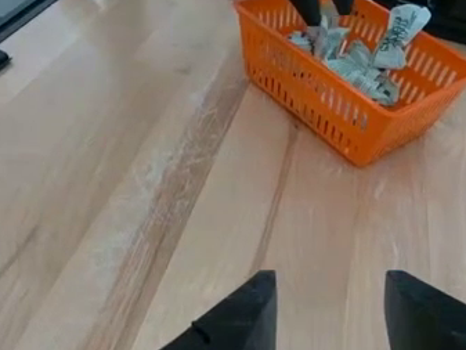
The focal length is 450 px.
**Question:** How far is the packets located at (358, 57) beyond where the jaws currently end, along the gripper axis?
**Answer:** 27.6 cm

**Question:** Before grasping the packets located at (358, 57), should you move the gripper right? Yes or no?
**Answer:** yes

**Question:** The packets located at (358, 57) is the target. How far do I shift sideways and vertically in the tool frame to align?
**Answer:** right: 4.6 cm, up: 4.6 cm

